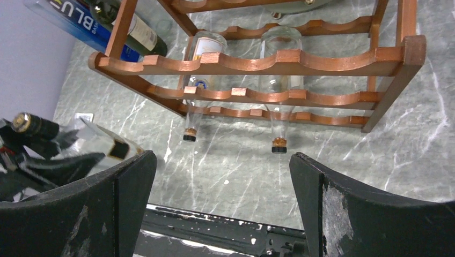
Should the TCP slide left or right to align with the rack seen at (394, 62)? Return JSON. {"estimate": "right"}
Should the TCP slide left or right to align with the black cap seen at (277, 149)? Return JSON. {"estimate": "right"}
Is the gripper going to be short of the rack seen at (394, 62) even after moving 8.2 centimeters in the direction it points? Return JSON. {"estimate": true}
